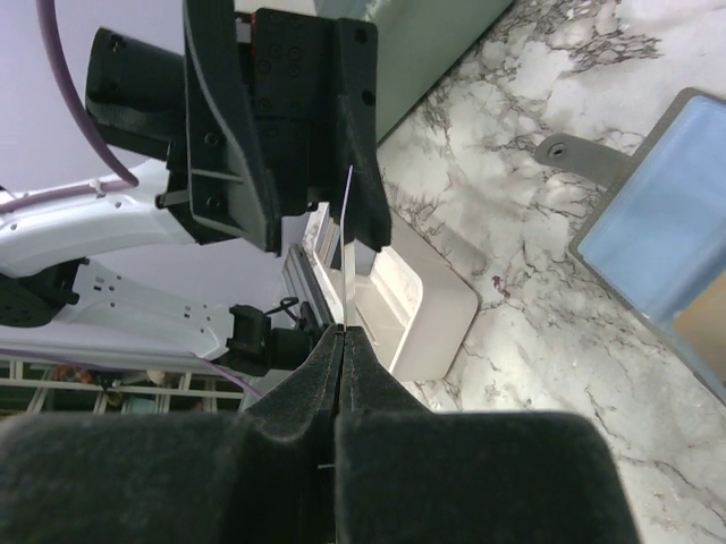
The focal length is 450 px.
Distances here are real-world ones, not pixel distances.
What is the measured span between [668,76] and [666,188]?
0.218 feet

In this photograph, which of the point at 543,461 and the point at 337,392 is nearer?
the point at 543,461

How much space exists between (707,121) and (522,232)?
0.127 meters

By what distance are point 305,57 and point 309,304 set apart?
0.549 meters

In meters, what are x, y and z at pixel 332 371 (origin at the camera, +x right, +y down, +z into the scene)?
(-0.008, 0.022, 0.101)

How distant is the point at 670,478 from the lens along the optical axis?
0.679ft

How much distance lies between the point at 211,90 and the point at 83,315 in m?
0.386

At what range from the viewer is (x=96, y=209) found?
350 millimetres

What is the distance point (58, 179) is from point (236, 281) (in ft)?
1.139

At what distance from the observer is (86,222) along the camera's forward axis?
35.4 centimetres

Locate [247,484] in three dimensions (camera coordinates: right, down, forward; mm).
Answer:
(-11, 19, 41)

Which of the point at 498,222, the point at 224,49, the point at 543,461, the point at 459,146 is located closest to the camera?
the point at 543,461

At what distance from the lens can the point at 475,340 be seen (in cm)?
34.9

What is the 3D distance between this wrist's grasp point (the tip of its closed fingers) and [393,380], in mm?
56

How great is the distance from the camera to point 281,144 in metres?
0.229

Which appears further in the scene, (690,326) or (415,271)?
(415,271)

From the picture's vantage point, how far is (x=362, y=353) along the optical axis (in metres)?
0.113

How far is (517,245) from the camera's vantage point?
32.4 centimetres

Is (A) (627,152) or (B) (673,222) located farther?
(A) (627,152)

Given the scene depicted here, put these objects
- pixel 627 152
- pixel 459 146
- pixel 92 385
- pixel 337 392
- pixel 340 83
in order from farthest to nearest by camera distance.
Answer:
pixel 92 385, pixel 459 146, pixel 627 152, pixel 340 83, pixel 337 392

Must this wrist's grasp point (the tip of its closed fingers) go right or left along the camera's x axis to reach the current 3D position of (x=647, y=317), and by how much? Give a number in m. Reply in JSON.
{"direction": "right", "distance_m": 0.147}

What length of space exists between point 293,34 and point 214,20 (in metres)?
0.044

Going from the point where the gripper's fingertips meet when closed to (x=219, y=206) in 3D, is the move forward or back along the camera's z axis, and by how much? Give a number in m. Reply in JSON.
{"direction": "forward", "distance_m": 0.063}

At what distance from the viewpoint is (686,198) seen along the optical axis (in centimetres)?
21.6

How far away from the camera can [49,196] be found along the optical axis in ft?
1.199

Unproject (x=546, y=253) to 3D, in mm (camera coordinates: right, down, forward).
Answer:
(121, -15, 299)

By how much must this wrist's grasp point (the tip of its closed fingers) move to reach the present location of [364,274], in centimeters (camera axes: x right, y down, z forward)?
(0.4, -2.0, 38.7)
